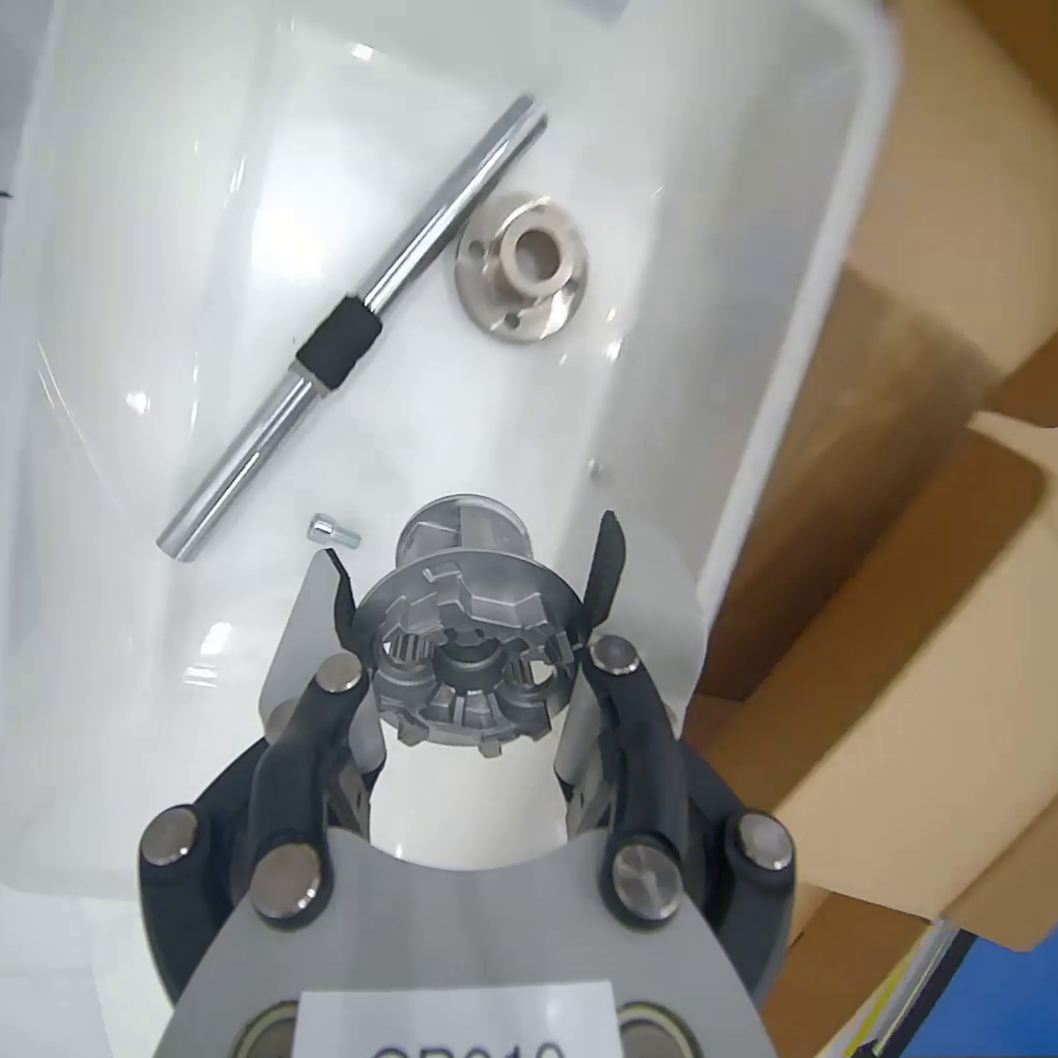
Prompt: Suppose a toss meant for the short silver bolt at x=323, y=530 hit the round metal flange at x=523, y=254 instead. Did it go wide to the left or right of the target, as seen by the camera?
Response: right

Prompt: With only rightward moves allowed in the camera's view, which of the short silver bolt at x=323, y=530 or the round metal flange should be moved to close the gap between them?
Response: the short silver bolt

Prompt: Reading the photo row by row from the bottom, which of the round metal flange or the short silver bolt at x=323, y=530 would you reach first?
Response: the short silver bolt

